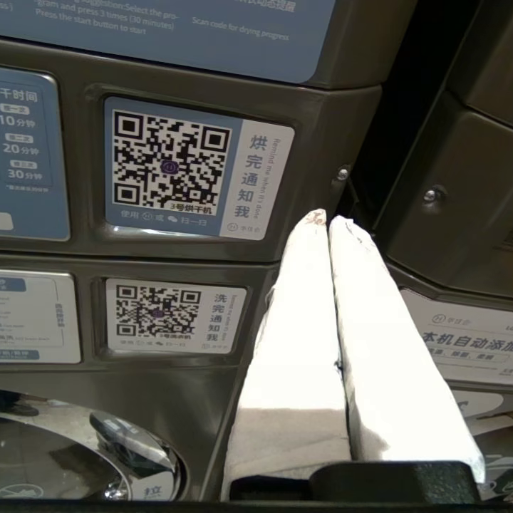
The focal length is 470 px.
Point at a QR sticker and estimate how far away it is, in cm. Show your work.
Position in the image: (168, 150)
Opposite edges: (112, 156), (224, 171)
Size in the image = √((224 - 112)² + (171 - 156)²) = 113 px
Physical size ≈ 6.1 cm
Depth = focal length · physical size / size in the image = 470 · 6.1 / 113 = 25.4 cm
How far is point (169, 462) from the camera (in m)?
0.556
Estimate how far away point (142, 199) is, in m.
0.277
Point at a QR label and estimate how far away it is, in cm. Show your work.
Position in the image: (178, 318)
Opposite edges: (108, 314), (238, 323)
Size in the image = √((238 - 108)² + (323 - 314)²) = 130 px
Physical size ≈ 9.7 cm
Depth = focal length · physical size / size in the image = 470 · 9.7 / 130 = 35.1 cm
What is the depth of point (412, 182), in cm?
33.3
